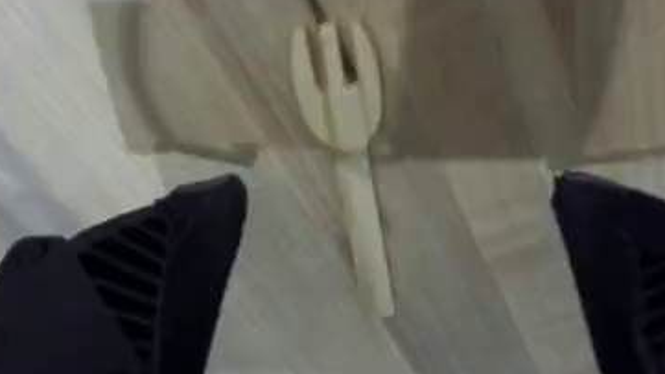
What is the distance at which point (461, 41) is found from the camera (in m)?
0.189

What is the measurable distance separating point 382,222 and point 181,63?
0.083 m

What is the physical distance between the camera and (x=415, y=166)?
0.705ft

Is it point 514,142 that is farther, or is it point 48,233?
point 48,233

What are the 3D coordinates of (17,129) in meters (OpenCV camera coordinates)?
(-0.098, -0.018, 0.222)

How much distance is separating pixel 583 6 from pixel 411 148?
66 mm

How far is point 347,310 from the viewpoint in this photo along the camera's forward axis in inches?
10.07

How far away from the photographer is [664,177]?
20.9 cm

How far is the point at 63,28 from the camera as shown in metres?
0.199

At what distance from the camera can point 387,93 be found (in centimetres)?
20.1

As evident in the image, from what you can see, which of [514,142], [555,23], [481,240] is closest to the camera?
[555,23]

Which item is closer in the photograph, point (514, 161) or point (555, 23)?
point (555, 23)

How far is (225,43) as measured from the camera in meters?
0.197

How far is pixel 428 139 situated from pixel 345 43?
4.0 cm

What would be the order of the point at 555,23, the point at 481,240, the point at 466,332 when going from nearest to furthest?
1. the point at 555,23
2. the point at 481,240
3. the point at 466,332

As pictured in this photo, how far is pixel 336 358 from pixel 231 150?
0.101 m

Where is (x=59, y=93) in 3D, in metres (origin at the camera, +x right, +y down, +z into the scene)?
(-0.082, -0.029, 0.212)

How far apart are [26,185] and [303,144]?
9.5cm

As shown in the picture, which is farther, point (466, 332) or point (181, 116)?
point (466, 332)

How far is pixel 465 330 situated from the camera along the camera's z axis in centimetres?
25.6

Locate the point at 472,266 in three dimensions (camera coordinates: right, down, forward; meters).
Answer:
(0.050, 0.028, 0.237)

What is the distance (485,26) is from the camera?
18.6 cm

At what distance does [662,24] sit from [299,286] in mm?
150
